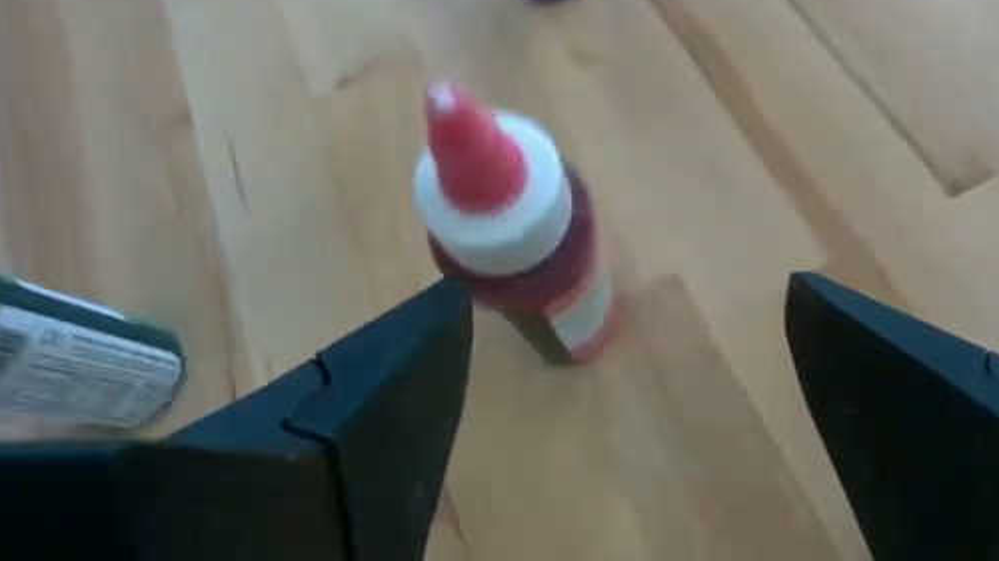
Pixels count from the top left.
[request] Would shifting the green bottle located at 52,360 a little to the right in the picture bring it closer to the pink-capped bottle located at 500,194 there?
[A] no
[B] yes
[reply] B
[request] Suppose the pink-capped bottle located at 500,194 is dragged straight away from the green bottle located at 52,360. Which way does it move in the camera's view, left or right?
[A] left
[B] right
[reply] B
[request] In a depth map where nearer surfaces are rendered brighter, which of the pink-capped bottle located at 500,194 or the green bottle located at 52,360 would appear darker?
[A] the pink-capped bottle
[B] the green bottle
[reply] B
[request] Suppose someone insists the green bottle located at 52,360 is not farther from the camera than the red cap located at 478,158. Are they right or wrong?
[A] right
[B] wrong
[reply] B
